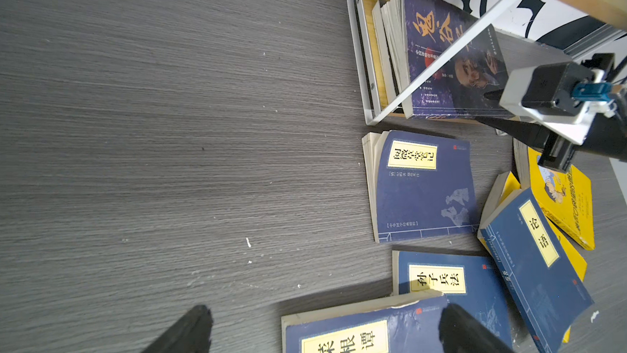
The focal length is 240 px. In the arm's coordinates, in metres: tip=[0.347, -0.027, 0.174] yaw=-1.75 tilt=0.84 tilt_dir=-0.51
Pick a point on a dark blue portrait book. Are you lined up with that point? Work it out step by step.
Dark blue portrait book: pixel (421, 194)
Going straight down, the gripper lands at: (266, 288)
Error right in the picture ≈ 0.198 m
Error up in the picture ≈ 0.105 m
Picture right, in the arm's axes = (cos(yaw), sin(yaw)) = (cos(-1.75), sin(-1.75)) = (-0.178, -0.984)
Picture up, in the arm's axes = (-sin(yaw), cos(yaw)) = (0.984, -0.178)
Move = error right * picture right + error up * picture up = 0.198 * (-0.178, -0.984) + 0.105 * (0.984, -0.178) = (0.068, -0.214) m
Target = tip + move = (0.347, -0.027) + (0.068, -0.214) = (0.415, -0.241) m
Length of the move = sqrt(0.068^2 + (-0.214)^2) = 0.225 m
Lined up (within 0.02 m)? 0.225 >= 0.02, so no
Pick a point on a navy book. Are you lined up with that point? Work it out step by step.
Navy book: pixel (550, 295)
Going straight down, the gripper lands at: (266, 288)
Error right in the picture ≈ 0.401 m
Error up in the picture ≈ -0.022 m
Picture right, in the arm's axes = (cos(yaw), sin(yaw)) = (cos(-1.75), sin(-1.75)) = (-0.178, -0.984)
Picture up, in the arm's axes = (-sin(yaw), cos(yaw)) = (0.984, -0.178)
Move = error right * picture right + error up * picture up = 0.401 * (-0.178, -0.984) + (-0.022) * (0.984, -0.178) = (-0.093, -0.391) m
Target = tip + move = (0.347, -0.027) + (-0.093, -0.391) = (0.254, -0.418) m
Length of the move = sqrt((-0.093)^2 + (-0.391)^2) = 0.402 m
Lined up (within 0.02 m)? 0.402 >= 0.02, so no
